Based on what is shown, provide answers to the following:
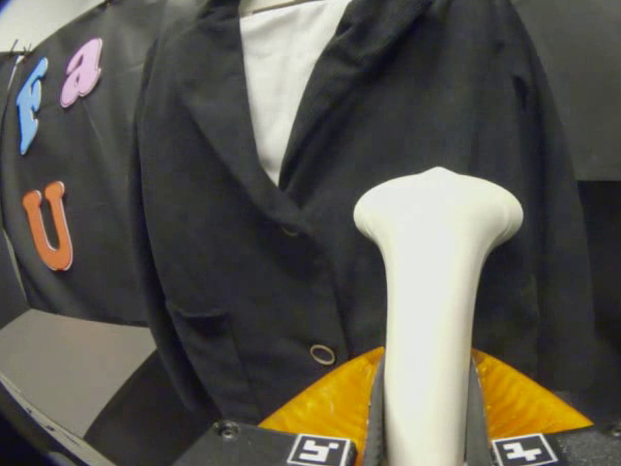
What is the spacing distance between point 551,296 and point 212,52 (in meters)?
0.397

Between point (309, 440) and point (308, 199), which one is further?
point (308, 199)

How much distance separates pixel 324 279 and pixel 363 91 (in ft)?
0.545

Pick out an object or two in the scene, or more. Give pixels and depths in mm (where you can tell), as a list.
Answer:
- white garment steamer [432, 307]
- black jacket [370, 182]
- white shirt [282, 79]: 256 mm
- round button [323, 353]: 266 mm

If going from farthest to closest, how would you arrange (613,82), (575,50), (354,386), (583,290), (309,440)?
(575,50) → (613,82) → (583,290) → (354,386) → (309,440)

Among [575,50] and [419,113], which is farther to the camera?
[575,50]

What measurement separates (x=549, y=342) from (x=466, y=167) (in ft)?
0.643

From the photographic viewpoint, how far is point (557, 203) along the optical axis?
20.8 cm

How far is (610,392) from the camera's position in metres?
0.339

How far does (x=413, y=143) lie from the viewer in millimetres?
225

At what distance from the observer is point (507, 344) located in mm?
219

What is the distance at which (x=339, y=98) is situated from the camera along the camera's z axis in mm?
232

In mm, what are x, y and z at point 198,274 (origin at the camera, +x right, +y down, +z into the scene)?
(-108, 44, 296)

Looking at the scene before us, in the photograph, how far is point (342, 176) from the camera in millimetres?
245

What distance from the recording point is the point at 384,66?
22.1 cm

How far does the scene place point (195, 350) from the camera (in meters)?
0.314

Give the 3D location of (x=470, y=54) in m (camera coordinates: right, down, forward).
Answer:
(0.111, -0.162, 0.202)

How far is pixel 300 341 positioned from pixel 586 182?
42.9 centimetres
